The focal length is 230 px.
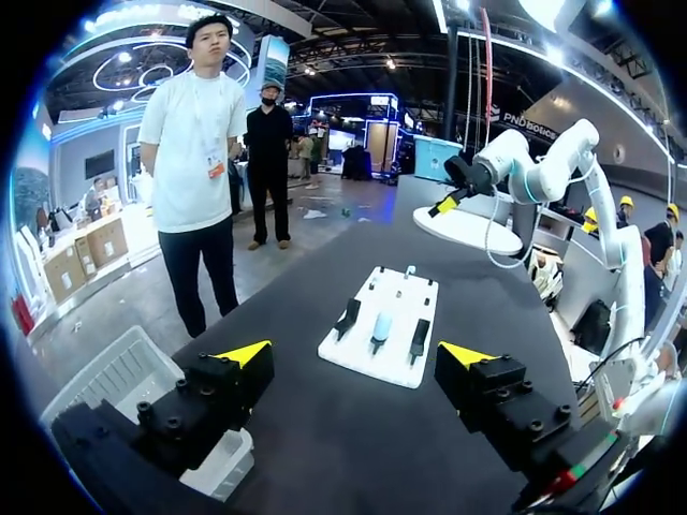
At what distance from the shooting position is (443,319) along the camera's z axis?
1.317 feet

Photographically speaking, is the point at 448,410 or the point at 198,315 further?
the point at 198,315

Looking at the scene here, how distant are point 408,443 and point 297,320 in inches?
10.21

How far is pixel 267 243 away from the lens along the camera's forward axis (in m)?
2.26

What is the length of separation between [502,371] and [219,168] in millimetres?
979

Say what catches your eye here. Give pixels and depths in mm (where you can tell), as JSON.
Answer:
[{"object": "ribbed white box", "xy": [119, 376]}, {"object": "case", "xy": [381, 325], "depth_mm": 307}]

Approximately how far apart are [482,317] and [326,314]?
1.046ft

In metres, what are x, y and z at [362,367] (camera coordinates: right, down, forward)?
(0.012, 0.144, 0.287)

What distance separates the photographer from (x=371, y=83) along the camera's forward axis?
4.93 metres

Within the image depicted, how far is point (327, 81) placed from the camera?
514.7cm

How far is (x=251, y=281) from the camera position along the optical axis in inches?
64.95

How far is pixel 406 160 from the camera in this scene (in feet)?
17.40

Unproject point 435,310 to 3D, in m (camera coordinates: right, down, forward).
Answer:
(0.162, 0.095, 0.422)

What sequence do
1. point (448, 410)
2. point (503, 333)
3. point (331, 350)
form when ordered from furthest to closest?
point (503, 333) → point (331, 350) → point (448, 410)

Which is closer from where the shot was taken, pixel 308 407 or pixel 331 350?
pixel 308 407

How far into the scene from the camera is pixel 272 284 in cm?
45.2

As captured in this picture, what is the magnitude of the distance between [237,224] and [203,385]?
3.09 m

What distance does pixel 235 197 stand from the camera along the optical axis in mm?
2772
